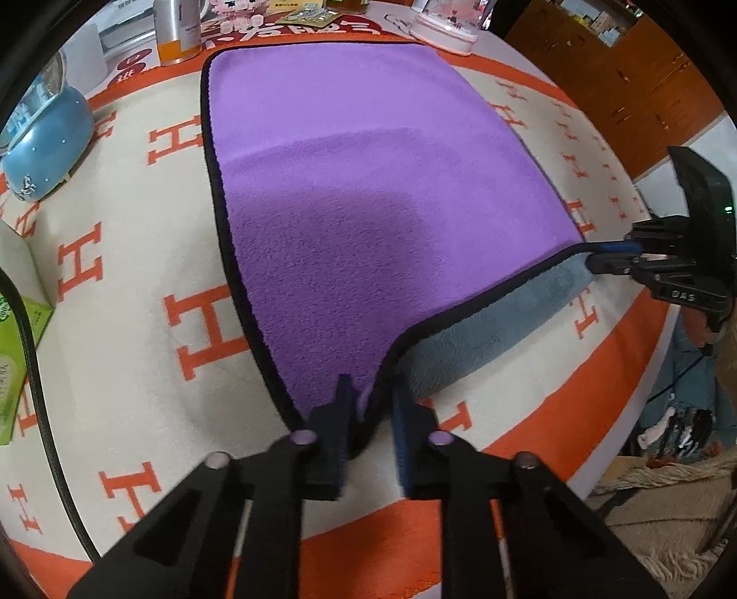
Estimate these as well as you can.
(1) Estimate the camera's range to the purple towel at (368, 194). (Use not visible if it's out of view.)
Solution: 16 cm.
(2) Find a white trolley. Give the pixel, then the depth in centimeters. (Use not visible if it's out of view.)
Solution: not visible
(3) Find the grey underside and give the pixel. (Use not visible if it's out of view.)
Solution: (484, 327)
